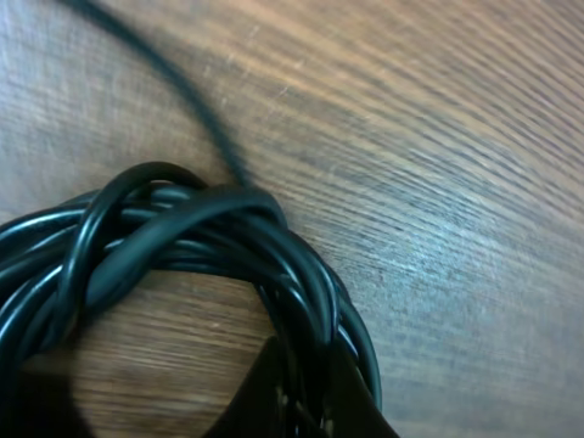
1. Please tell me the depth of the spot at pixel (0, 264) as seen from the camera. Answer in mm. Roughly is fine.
75 mm
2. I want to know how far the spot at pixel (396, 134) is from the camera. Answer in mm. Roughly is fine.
103 mm
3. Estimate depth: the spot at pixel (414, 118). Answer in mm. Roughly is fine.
104 mm
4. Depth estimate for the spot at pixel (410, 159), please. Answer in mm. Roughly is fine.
106 mm
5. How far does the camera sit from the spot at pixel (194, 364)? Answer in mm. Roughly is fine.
99 mm
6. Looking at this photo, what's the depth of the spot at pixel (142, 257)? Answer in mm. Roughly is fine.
78 mm
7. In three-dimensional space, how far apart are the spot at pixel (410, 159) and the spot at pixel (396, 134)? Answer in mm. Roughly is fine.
8 mm
